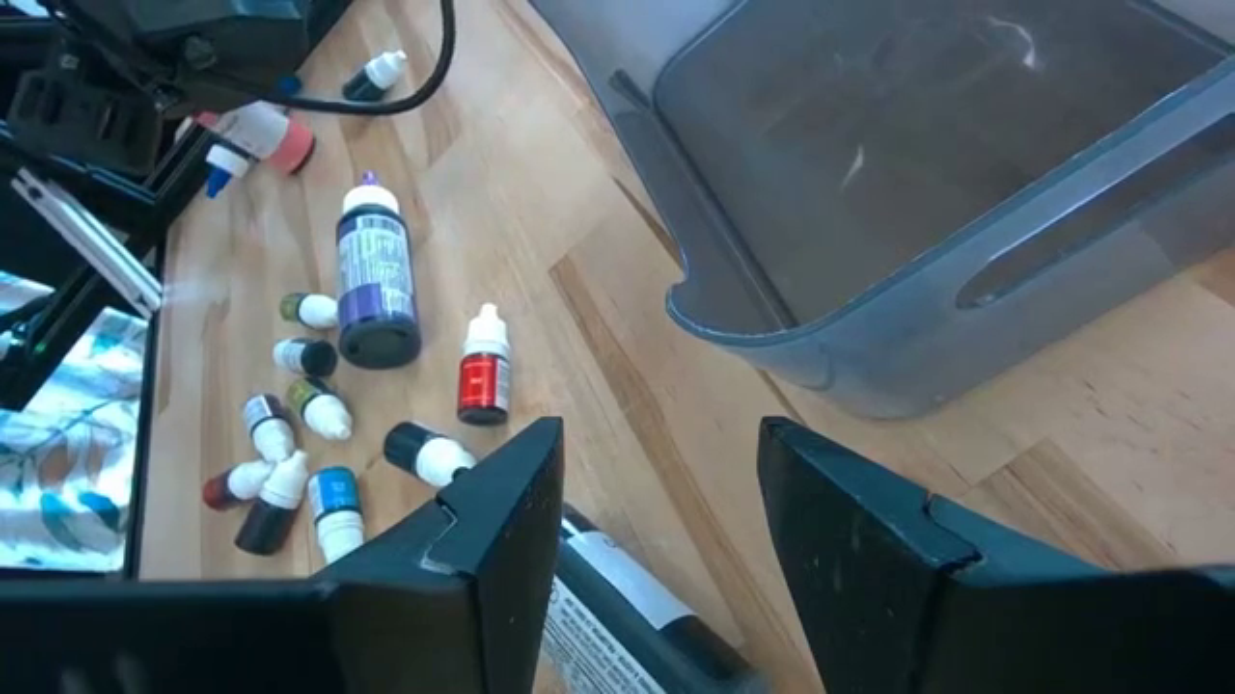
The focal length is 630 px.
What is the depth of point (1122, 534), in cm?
12.7
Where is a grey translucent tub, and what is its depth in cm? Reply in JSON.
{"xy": [936, 170], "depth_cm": 17.8}
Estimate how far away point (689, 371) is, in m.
0.201
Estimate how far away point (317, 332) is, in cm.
34.6
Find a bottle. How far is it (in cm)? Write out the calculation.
Position in the image: (379, 336)
Endpoints: (339, 271), (411, 268)
Apparent size = √((411 - 339)² + (271 - 268)²) = 72 px
True size ≈ 3.1 cm
Distance = focal length × true size / apparent size = 630 × 3.1 / 72 = 27.1 cm
